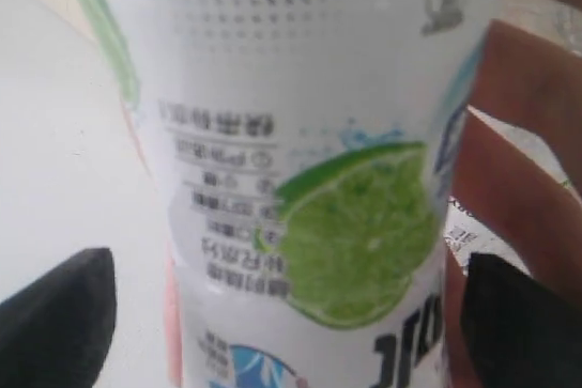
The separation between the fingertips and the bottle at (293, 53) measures 0.07 meters.
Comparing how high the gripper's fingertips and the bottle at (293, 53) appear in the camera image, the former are lower.
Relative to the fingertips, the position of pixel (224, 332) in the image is lower.
